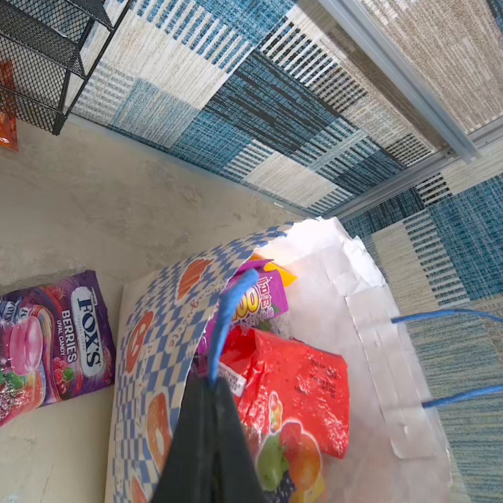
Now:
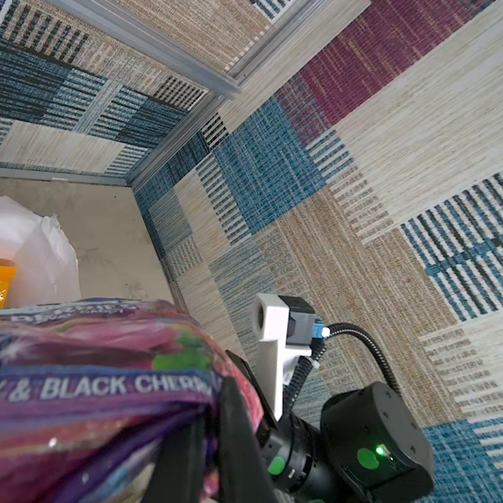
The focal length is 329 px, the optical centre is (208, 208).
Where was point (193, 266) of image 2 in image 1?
hidden
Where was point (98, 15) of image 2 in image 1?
[403, 78]
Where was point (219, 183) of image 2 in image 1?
[432, 240]
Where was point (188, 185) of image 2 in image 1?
[390, 236]
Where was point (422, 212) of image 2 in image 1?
out of view
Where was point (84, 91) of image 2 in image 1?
[335, 136]
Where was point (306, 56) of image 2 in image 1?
out of view
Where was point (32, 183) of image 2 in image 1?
[265, 203]
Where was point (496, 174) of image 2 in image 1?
out of view
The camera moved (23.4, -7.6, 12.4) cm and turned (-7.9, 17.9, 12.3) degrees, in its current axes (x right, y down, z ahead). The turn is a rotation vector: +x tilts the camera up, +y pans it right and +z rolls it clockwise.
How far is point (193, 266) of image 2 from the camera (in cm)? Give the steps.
Match in image 1: hidden, so can't triangulate
Estimated depth ≈ 83.0 cm
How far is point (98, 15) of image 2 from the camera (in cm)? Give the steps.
Match in image 1: (403, 78)
Lens distortion: small, but non-square pixels can throw off triangulation
Estimated depth ≈ 43.4 cm
